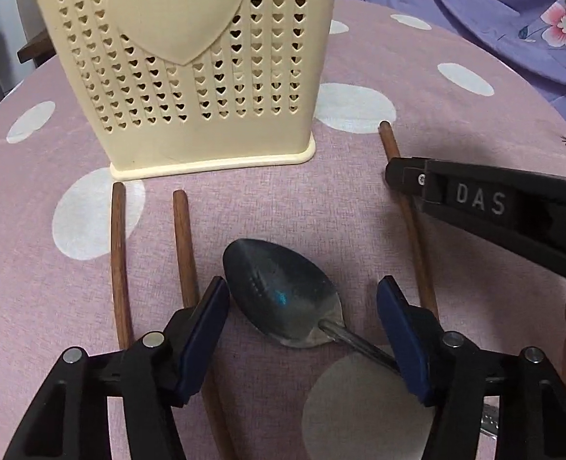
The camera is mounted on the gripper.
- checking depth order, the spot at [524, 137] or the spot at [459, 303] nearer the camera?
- That would be the spot at [459, 303].
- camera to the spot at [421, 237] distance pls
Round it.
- 15cm, roughly.
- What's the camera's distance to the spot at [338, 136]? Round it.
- 19cm or so.
